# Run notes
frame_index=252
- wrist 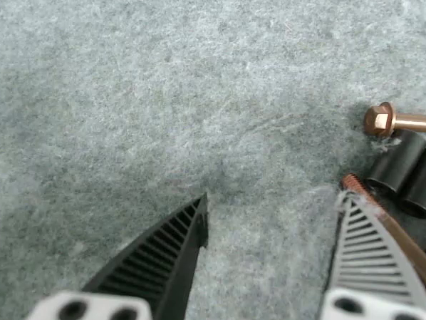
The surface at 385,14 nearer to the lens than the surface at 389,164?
no
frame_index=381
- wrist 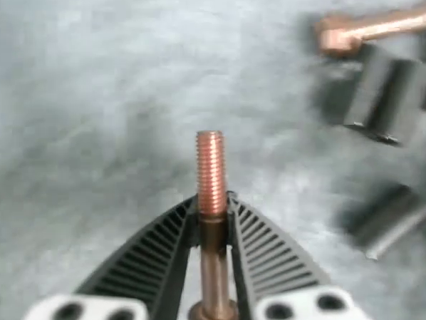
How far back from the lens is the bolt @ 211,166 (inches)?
4.4
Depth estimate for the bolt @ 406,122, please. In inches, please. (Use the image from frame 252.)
6.8
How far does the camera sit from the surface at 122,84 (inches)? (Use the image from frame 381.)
6.3
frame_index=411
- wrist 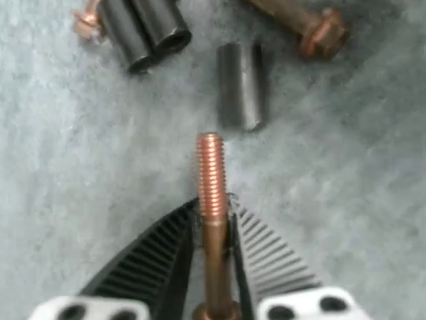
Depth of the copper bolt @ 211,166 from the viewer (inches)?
4.4
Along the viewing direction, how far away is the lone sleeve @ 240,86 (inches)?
4.8
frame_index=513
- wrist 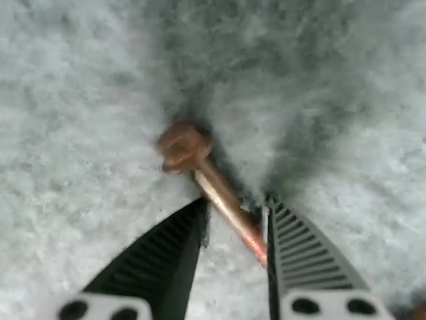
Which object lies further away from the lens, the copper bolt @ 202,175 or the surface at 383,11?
copper bolt @ 202,175
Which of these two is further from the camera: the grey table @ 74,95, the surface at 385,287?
surface at 385,287
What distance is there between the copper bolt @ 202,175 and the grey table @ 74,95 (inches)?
2.0
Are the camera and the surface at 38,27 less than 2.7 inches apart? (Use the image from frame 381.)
no
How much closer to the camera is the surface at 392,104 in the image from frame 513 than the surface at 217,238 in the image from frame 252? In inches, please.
2.7
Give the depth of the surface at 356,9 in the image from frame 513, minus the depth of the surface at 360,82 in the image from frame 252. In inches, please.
-4.1
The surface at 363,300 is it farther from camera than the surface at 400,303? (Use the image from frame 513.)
no
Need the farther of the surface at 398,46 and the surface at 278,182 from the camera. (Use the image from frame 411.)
surface at 278,182
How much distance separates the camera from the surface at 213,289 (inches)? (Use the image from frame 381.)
4.6
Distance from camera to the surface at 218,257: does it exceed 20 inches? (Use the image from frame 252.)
no
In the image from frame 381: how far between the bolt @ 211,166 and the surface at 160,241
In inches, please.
1.2
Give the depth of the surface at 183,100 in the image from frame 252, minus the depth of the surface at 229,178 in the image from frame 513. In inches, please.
3.1
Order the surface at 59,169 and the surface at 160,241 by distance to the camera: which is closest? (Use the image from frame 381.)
surface at 160,241
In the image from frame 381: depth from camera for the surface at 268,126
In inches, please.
6.1
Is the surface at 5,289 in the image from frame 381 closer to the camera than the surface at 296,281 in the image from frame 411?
no
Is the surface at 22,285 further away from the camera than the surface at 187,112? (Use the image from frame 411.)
yes
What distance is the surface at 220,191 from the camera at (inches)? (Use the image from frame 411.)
4.5
